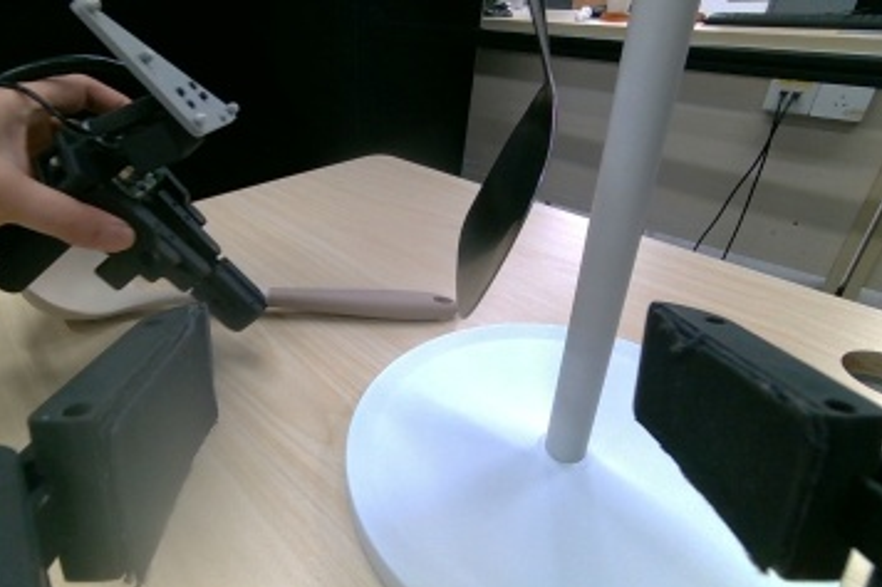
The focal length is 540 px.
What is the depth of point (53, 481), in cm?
6.3
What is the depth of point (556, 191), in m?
1.58
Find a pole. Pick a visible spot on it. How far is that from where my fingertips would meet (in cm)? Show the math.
Where the fingertips would meet: pixel (419, 337), depth ≈ 11.2 cm
Pole: pixel (610, 224), depth ≈ 18.5 cm
Forward = object depth - fingertip depth = 18.5 - 11.2 = 7.3 cm
Right of the fingertips ≈ 7.2 cm
Down from the fingertips ≈ -3.4 cm
Straight-line distance = √(forward² + right² + down²) = √(7.3² + 7.2² + (-3.4)²) = 10.8 cm
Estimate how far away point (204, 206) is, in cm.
55.4
